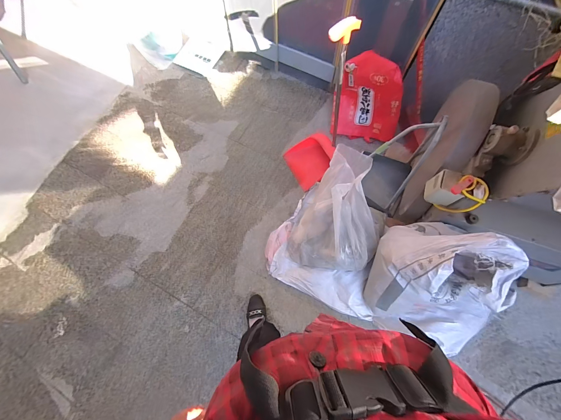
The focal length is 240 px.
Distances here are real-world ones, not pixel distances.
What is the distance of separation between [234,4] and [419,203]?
1467mm

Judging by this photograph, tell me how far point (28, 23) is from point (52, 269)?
74.47 inches

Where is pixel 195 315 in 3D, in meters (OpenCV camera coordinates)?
(-0.419, 0.521, 1.188)

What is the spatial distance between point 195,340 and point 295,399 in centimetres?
115.6

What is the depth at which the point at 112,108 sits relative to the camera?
1582 mm

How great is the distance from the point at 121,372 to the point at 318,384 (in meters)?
1.365

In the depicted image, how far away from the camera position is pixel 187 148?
1453 mm

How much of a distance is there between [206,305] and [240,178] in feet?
2.286

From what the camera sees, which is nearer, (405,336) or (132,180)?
(405,336)

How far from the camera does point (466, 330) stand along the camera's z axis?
1.054m

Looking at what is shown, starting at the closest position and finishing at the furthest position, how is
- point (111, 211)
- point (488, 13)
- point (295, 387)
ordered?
point (295, 387)
point (488, 13)
point (111, 211)

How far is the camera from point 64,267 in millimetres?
1261

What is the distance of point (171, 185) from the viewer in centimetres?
137.2

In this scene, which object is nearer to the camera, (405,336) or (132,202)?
(405,336)

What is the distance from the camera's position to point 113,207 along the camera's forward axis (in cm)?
135.8

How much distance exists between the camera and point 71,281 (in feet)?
4.068

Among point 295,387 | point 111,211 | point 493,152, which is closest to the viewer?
point 295,387

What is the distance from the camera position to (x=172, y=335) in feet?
3.841

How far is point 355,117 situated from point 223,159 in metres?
0.796

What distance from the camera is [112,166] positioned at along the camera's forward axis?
55.93 inches

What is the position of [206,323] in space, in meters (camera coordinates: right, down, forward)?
(-0.362, 0.555, 1.181)

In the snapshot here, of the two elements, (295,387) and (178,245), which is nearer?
(295,387)

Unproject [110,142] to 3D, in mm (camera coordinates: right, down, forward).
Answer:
(-1055, -421, 1498)
